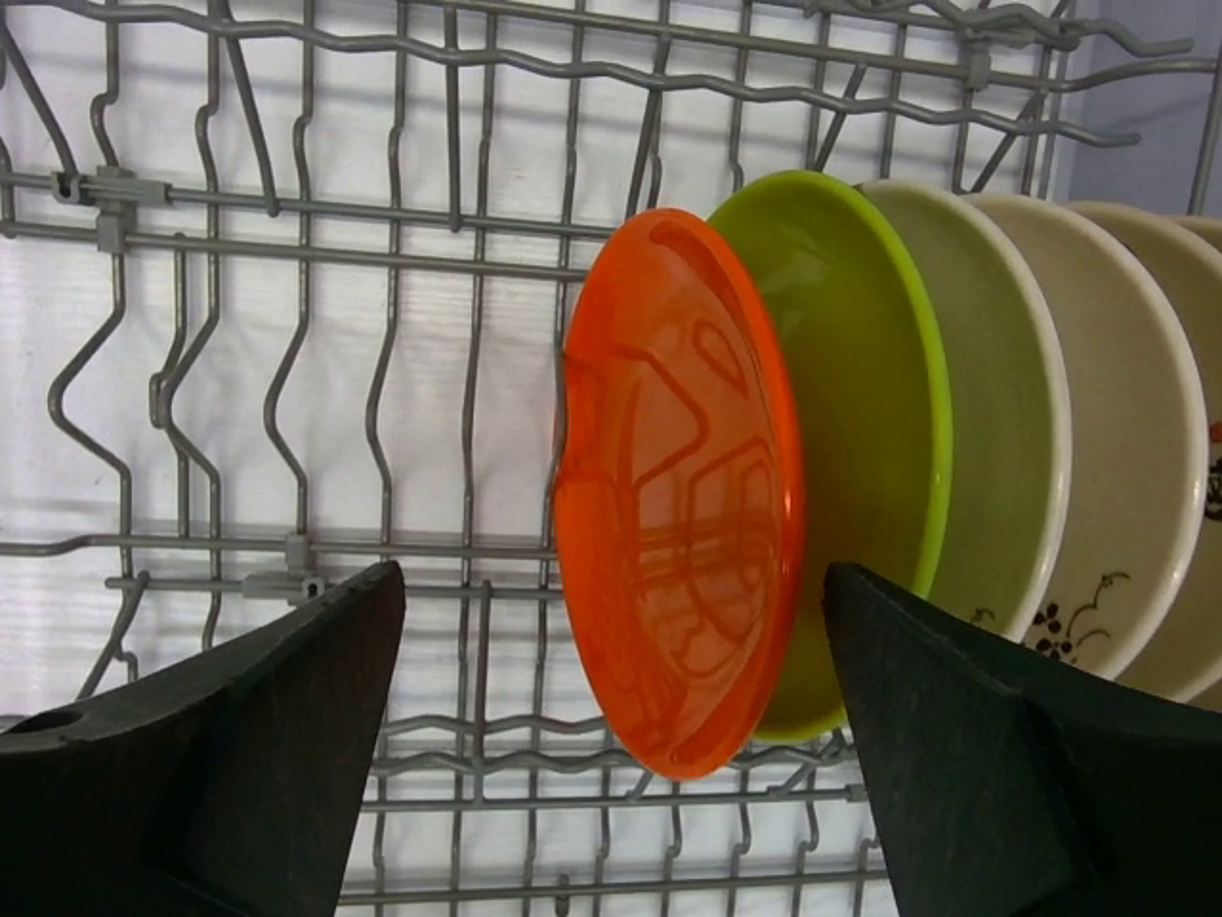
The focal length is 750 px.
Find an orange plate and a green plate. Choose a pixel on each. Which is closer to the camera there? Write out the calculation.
Orange plate: at (680, 520), depth ≈ 19.3 cm
Green plate: at (833, 272), depth ≈ 17.1 cm
Comparison: 17.1 < 19.3
Closer to the camera: green plate
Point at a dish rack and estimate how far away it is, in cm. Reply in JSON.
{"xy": [308, 228], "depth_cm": 24.8}
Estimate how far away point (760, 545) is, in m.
0.155
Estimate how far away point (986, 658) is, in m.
0.092
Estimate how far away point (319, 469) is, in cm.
26.3
